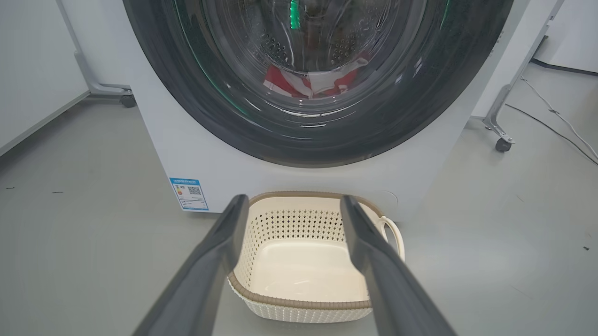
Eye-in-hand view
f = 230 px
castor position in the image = (503, 145)
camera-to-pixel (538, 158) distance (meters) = 0.973
